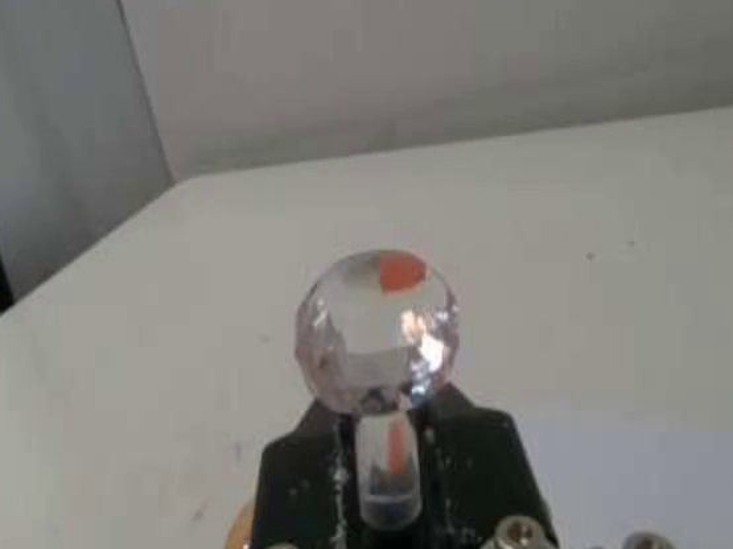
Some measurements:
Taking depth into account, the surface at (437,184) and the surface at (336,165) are 12.1 cm apart.
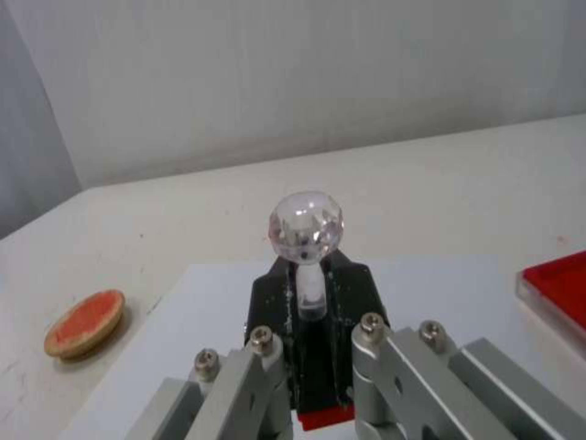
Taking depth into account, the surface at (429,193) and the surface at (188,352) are 25.8 cm apart.
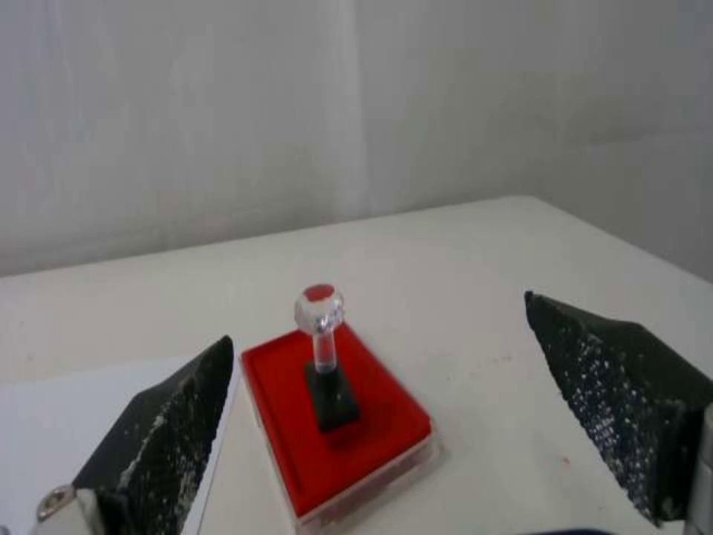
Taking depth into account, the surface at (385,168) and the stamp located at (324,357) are 37.8 cm apart.
